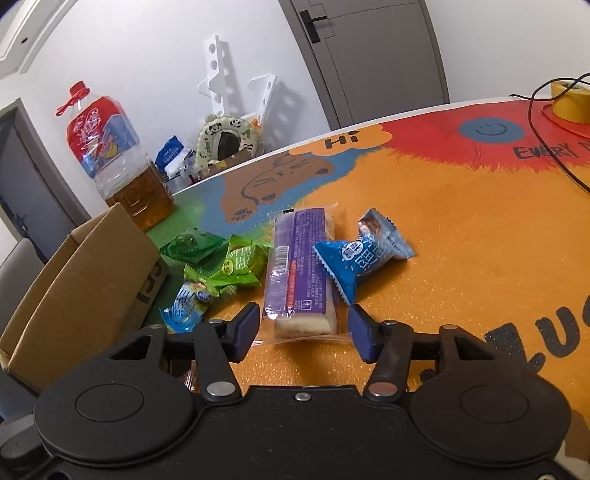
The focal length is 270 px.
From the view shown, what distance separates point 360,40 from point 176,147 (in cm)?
145.7

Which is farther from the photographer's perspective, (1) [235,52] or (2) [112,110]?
(1) [235,52]

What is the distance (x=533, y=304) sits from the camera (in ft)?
0.386

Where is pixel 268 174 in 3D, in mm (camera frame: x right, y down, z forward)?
(-48, -98, 381)

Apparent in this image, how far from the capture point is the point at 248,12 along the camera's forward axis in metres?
1.205

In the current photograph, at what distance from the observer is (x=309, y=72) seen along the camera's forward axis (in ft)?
4.822

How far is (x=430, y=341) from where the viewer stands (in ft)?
0.280

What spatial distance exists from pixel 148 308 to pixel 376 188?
0.257 meters

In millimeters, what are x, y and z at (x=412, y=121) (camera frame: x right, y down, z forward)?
(161, -179, 353)

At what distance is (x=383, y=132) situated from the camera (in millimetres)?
360

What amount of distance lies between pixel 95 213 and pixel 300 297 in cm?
292.7

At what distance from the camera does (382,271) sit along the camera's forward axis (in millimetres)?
184

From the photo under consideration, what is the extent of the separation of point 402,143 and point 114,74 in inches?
85.98

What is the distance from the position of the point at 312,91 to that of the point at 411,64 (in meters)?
0.667

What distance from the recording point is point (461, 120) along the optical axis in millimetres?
313

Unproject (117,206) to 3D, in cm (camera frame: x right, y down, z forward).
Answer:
(-18.1, -3.6, 22.3)

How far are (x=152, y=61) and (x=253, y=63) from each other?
732 millimetres

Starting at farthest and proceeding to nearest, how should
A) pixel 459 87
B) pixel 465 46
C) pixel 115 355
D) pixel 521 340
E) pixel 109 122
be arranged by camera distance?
pixel 459 87, pixel 465 46, pixel 109 122, pixel 521 340, pixel 115 355

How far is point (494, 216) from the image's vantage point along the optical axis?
0.177m

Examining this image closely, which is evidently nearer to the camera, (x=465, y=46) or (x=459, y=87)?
(x=465, y=46)

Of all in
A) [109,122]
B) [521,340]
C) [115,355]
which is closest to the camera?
[115,355]

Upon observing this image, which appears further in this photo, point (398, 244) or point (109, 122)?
point (109, 122)

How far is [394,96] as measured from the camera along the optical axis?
152.6cm
